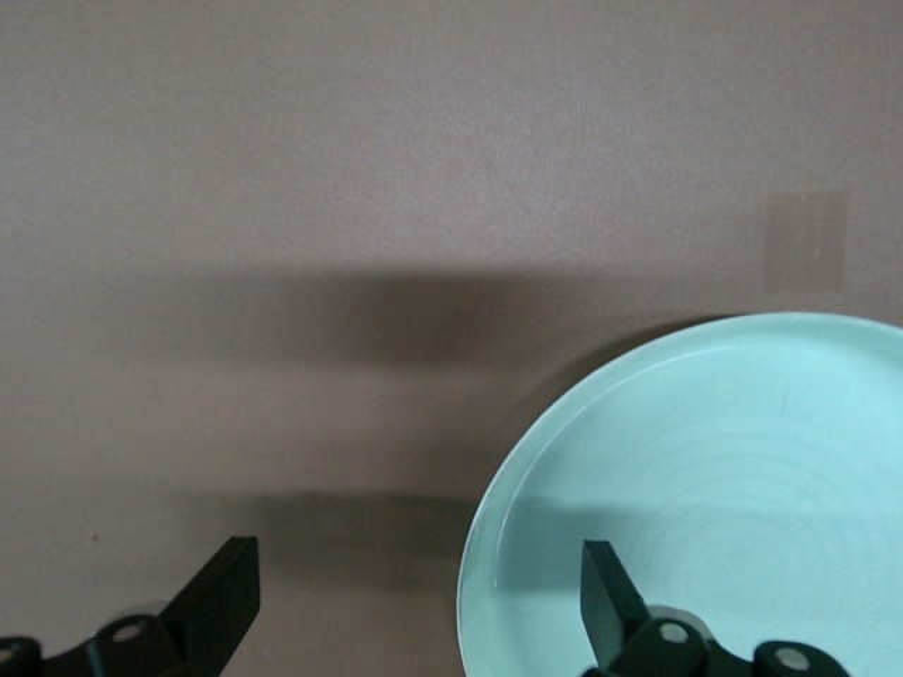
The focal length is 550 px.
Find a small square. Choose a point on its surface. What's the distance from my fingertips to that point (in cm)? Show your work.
Where the fingertips would meet: pixel (421, 551), depth ≈ 16.4 cm
Small square: pixel (807, 222), depth ≈ 16.5 cm
Forward = object depth - fingertip depth = 16.5 - 16.4 = 0.1 cm
Right of the fingertips ≈ 11.7 cm
Down from the fingertips ≈ -10.0 cm
Straight-line distance = sqrt(forward^2 + right^2 + down^2) = sqrt(0.1^2 + 11.7^2 + (-10.0)^2) = 15.4 cm
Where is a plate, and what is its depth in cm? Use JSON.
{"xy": [731, 452], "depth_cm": 17.6}
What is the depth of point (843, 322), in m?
0.159
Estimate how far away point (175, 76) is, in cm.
16.5
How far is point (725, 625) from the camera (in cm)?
18.7
